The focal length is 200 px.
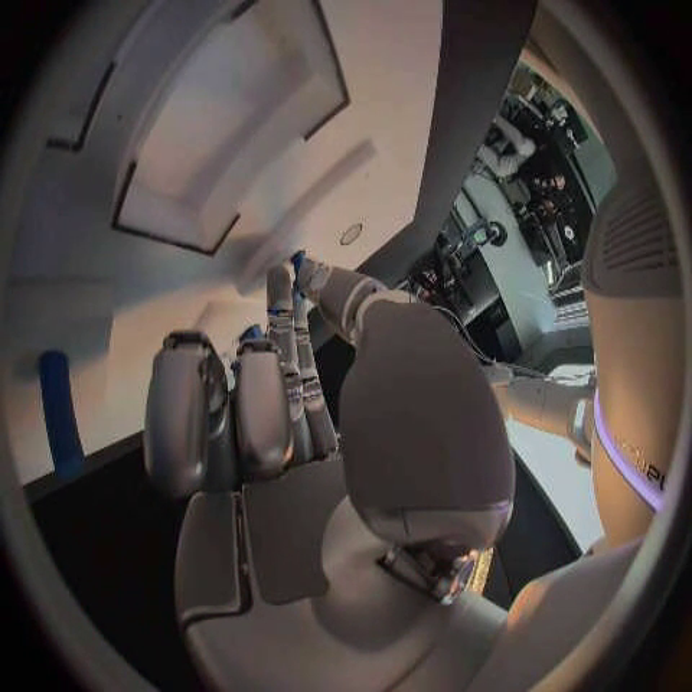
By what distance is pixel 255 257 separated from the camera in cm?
10.7

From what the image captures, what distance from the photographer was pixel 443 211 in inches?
10.92

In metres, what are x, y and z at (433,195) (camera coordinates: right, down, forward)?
(0.115, -0.149, 0.198)

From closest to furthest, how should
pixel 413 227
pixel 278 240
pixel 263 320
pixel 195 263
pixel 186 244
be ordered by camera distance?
pixel 186 244
pixel 195 263
pixel 278 240
pixel 263 320
pixel 413 227

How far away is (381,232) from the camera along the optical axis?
0.199 meters

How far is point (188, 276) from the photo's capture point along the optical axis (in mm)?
79

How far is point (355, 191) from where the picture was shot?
0.113m

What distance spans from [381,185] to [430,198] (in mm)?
120

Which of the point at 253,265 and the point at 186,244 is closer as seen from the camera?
the point at 186,244

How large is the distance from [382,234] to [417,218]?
0.075 metres

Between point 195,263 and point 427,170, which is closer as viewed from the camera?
point 195,263

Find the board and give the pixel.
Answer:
(260, 130)

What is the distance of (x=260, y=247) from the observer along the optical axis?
0.103m

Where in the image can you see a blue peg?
(56,411)

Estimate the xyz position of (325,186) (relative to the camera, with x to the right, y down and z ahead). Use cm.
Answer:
(-0.9, -7.0, 9.3)

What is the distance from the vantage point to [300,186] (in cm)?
8.5

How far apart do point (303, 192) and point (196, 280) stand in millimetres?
69

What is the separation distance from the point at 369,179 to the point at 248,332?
0.478 ft

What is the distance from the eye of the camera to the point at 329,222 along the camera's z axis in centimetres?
12.4
